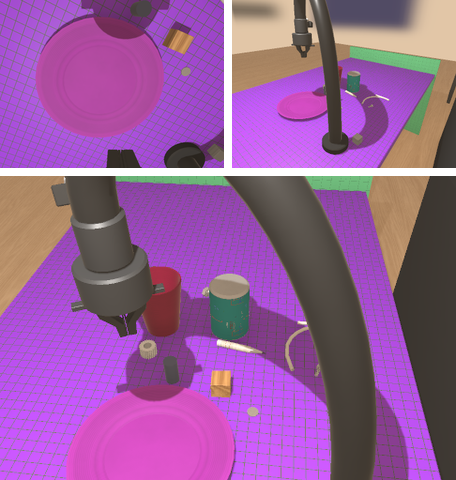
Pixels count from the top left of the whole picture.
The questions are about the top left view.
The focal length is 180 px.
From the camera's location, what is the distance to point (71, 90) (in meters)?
0.365

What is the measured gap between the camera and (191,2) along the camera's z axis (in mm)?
333

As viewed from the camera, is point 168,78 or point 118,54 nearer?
point 118,54

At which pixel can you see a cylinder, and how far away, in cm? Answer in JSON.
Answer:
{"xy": [141, 8], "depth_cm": 28.4}

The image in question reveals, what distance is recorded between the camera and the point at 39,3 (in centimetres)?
30.6

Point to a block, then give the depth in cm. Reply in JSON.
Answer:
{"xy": [177, 40], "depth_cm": 32.2}

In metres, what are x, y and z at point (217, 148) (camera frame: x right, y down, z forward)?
(0.239, 0.146, 0.441)

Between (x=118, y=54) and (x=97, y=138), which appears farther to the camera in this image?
(x=97, y=138)

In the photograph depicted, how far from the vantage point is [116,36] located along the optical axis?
0.330 m

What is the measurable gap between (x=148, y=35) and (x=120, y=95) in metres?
0.129

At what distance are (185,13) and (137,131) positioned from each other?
0.255 meters

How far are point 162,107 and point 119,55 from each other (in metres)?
0.150

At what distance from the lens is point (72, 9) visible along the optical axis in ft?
1.034

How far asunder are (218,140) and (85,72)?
351mm

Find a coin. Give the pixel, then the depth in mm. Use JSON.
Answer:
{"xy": [186, 71], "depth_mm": 378}

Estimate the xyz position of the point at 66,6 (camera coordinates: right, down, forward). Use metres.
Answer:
(-0.079, -0.133, 0.313)

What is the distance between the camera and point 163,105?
40.3cm

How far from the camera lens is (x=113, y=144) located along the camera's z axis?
42.7 centimetres

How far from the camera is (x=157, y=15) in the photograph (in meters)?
0.335

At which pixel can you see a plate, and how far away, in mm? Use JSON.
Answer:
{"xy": [99, 77], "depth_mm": 361}
